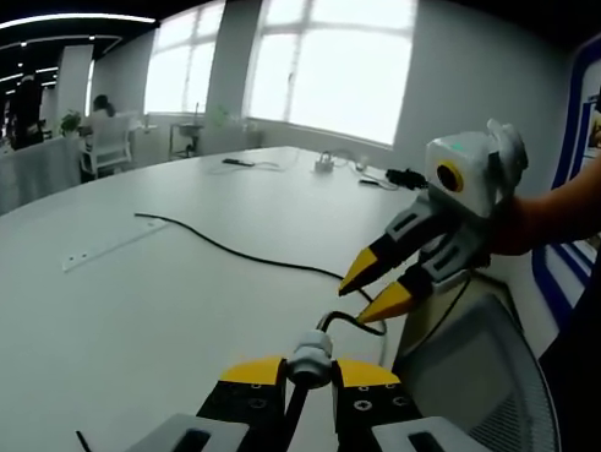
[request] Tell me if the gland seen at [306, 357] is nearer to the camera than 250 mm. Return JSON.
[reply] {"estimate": true}
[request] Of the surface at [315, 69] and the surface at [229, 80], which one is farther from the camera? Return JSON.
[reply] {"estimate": "surface at [229, 80]"}
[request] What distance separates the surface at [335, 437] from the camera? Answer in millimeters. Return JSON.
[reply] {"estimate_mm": 214}
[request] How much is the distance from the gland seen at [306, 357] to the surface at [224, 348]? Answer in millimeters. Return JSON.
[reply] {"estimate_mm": 258}
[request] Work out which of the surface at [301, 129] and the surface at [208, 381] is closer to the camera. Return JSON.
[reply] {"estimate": "surface at [208, 381]"}
